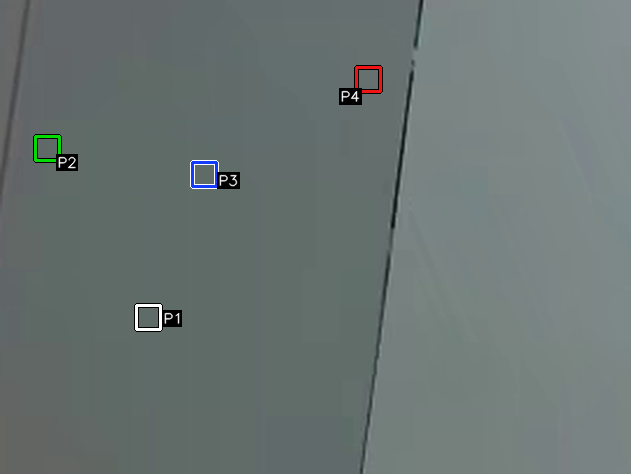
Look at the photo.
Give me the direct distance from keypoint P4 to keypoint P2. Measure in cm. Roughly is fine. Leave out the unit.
34
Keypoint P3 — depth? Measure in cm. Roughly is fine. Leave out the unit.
72
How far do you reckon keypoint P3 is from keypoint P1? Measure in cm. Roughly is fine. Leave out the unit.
9
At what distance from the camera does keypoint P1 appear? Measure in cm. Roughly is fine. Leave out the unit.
68
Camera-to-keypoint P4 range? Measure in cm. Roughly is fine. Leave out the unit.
90
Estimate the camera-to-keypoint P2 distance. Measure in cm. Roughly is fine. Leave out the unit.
60
